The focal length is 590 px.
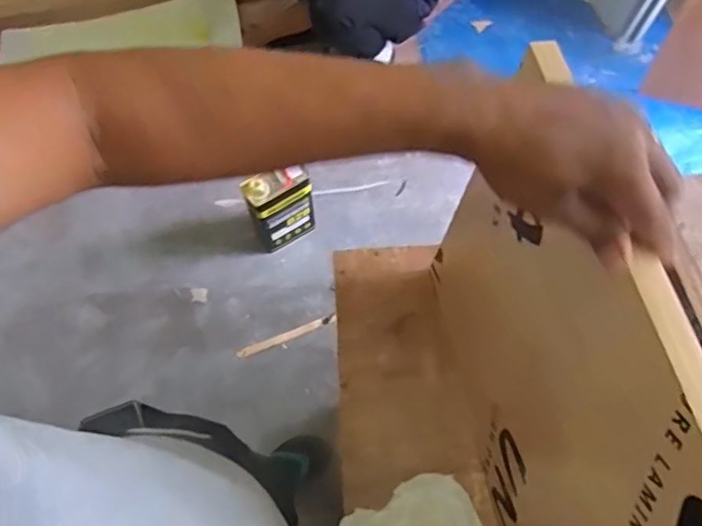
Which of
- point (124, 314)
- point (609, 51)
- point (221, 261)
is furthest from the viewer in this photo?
point (609, 51)

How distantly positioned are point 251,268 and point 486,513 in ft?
3.934

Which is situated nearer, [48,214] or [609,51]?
[48,214]

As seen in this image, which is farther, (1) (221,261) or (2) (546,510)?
(1) (221,261)

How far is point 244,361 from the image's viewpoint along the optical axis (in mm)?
1530

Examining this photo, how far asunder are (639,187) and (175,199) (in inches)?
64.18

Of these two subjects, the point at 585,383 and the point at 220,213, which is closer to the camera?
the point at 585,383

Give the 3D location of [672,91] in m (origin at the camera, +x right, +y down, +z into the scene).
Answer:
(0.991, -0.530, 1.869)

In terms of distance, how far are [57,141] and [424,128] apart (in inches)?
8.26

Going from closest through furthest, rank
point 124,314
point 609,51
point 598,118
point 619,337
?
point 598,118
point 619,337
point 124,314
point 609,51

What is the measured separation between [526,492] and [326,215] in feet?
3.876

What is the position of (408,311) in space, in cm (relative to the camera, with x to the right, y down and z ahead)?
(7.4, 6.3, 75.6)

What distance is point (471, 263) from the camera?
73.8 centimetres

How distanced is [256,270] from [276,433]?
50.5 cm

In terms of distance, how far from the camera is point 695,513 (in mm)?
333

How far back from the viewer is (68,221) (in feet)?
5.779

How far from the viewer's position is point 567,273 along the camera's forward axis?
71.4 cm

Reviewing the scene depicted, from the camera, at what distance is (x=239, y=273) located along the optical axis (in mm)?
1726

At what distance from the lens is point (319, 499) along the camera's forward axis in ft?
4.453

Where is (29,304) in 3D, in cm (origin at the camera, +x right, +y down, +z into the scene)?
(-89.6, 11.7, 160.9)

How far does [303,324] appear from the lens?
1565 mm

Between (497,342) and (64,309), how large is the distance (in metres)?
1.311

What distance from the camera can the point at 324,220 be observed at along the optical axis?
1754mm
